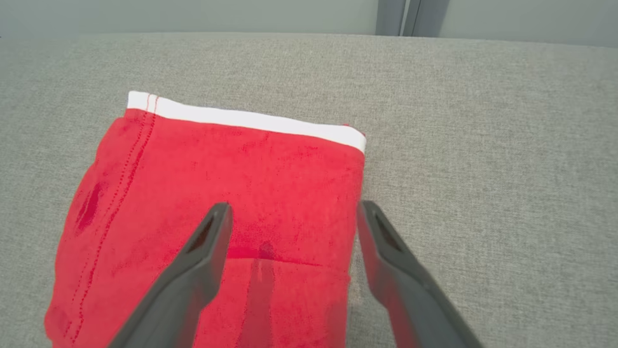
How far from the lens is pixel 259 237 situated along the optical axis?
0.16 metres

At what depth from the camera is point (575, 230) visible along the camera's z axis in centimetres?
18.6

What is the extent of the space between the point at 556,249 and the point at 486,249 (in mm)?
38

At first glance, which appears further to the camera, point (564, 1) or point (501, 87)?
point (564, 1)

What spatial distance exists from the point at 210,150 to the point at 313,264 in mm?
88

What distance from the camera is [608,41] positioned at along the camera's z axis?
1.732 ft

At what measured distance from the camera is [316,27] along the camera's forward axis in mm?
599

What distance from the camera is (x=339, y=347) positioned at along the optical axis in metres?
0.14

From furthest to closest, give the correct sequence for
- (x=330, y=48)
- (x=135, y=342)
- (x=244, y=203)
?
(x=330, y=48)
(x=244, y=203)
(x=135, y=342)

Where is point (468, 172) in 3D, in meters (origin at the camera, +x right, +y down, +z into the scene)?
(0.100, 0.000, 0.206)

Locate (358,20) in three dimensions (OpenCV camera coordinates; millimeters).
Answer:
(88, -273, 573)

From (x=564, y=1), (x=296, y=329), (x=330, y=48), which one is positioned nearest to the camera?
(x=296, y=329)

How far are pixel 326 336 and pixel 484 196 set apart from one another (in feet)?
0.42

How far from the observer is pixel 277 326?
14.1 cm

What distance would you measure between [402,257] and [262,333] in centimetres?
8.8

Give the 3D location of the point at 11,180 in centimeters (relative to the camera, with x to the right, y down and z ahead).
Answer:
(-24.6, 0.5, 23.3)

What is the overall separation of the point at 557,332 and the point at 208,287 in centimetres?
18.3

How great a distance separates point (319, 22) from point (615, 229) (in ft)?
1.74

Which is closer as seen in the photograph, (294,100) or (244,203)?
(244,203)

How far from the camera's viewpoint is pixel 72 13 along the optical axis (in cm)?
63.4

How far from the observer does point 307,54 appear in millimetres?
279

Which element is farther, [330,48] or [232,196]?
[330,48]

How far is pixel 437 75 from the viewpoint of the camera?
253 millimetres
